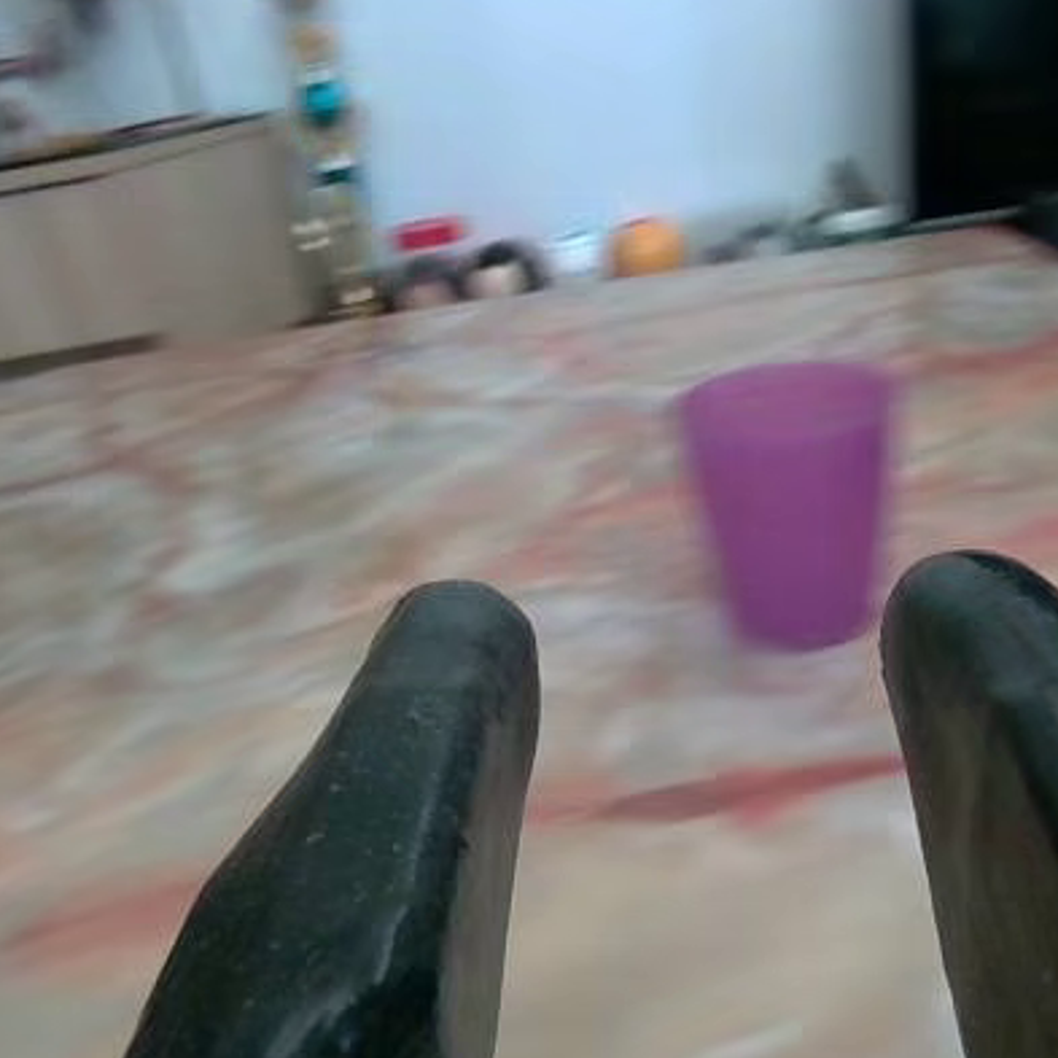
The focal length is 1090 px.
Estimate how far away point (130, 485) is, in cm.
66.1
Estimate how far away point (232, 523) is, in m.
0.56
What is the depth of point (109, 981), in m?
0.28
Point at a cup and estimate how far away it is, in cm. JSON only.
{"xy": [790, 499], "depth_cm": 33.0}
